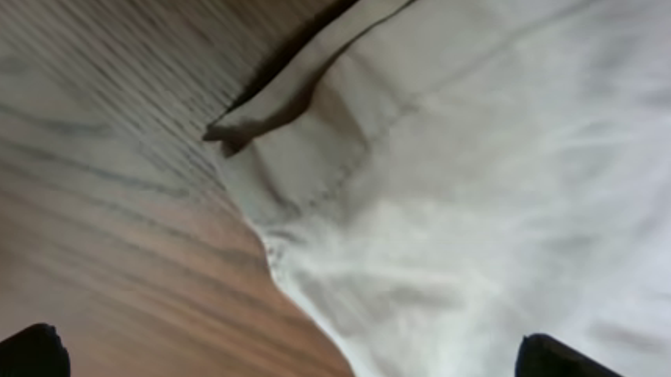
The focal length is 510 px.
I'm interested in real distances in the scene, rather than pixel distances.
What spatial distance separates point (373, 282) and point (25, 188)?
12.7 centimetres

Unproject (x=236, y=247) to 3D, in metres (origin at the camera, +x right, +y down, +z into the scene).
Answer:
(-0.036, 0.021, 0.181)

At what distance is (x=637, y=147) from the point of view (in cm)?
16.7

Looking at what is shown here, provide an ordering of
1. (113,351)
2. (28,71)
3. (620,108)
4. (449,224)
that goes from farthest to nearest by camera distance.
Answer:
(113,351)
(449,224)
(620,108)
(28,71)

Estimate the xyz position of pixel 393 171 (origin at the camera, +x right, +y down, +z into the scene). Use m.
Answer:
(0.018, -0.006, 0.166)

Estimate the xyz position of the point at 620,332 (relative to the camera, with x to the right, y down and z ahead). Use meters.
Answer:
(0.114, 0.058, 0.217)

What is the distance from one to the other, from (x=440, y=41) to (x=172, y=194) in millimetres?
97

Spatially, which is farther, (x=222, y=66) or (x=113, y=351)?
(x=113, y=351)

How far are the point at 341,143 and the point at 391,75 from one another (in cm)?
2.6

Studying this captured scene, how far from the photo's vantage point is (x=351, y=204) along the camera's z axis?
0.173 m

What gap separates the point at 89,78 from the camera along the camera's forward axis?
14.1cm

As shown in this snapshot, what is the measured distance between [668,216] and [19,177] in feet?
0.721

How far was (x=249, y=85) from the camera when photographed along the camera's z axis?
0.479 feet

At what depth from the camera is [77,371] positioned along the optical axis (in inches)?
8.48

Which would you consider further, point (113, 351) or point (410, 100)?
point (113, 351)

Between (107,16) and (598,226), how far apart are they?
0.172 metres

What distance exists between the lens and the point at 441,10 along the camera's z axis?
138 mm

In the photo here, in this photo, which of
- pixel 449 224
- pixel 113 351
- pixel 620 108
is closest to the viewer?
pixel 620 108

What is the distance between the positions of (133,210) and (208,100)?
0.165 feet

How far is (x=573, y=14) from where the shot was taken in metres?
0.141

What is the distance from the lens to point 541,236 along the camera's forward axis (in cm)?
18.6

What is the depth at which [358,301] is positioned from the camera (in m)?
0.199
